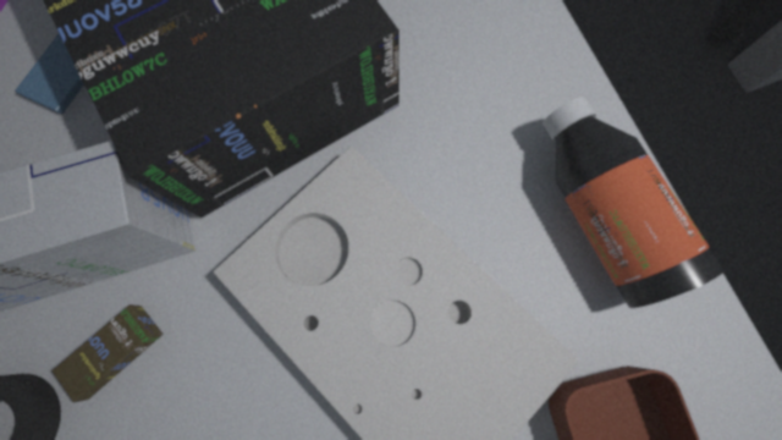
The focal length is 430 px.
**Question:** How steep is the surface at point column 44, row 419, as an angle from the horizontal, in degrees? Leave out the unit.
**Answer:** 90

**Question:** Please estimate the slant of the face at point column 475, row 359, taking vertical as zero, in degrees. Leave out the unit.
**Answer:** 90

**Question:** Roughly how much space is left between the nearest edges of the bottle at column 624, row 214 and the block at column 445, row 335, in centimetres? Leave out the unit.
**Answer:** 4.4

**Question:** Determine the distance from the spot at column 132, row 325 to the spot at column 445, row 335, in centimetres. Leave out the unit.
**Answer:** 19.3

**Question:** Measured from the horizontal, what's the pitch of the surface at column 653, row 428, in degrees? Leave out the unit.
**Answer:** 0

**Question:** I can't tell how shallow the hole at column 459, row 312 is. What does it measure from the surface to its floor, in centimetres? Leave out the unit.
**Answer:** 1.2

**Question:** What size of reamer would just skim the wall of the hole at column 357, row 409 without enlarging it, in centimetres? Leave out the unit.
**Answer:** 0.6

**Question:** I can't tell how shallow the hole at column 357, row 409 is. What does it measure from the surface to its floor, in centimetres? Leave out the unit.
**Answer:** 0.4

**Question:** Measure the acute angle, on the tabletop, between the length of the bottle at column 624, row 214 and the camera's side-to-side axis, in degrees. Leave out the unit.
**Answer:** 66

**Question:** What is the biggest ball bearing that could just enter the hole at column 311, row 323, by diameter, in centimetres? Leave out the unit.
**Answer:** 0.9

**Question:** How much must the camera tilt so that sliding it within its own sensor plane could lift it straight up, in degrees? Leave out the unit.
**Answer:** 75

